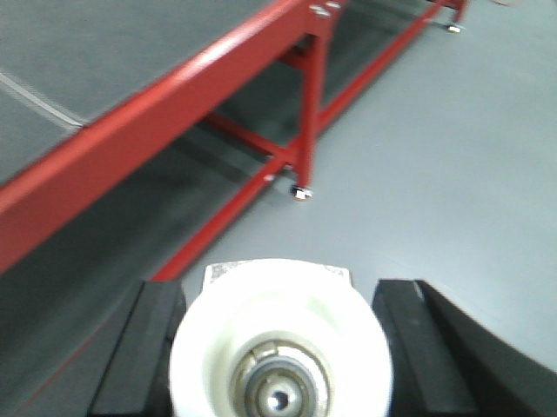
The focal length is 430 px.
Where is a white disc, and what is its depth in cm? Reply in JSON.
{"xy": [294, 301], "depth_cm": 11.1}
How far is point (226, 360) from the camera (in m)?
0.102
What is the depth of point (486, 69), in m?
1.896
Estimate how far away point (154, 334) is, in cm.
9.9
